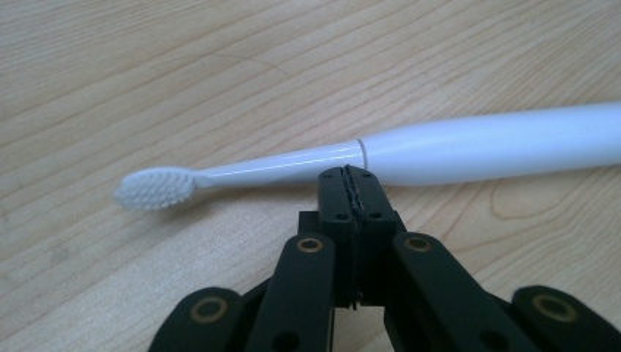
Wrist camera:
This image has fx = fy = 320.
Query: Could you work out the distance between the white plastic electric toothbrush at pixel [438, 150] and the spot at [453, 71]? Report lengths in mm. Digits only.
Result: 55
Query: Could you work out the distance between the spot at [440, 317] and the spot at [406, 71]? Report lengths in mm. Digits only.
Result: 121
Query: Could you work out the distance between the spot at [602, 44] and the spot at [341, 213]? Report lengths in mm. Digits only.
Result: 181
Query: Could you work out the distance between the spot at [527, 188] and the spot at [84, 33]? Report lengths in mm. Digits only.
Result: 201
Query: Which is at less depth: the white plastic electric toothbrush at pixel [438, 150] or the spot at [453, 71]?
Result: white plastic electric toothbrush at pixel [438, 150]
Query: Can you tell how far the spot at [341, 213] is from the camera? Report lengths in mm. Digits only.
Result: 78
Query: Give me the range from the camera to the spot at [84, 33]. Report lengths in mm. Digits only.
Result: 138
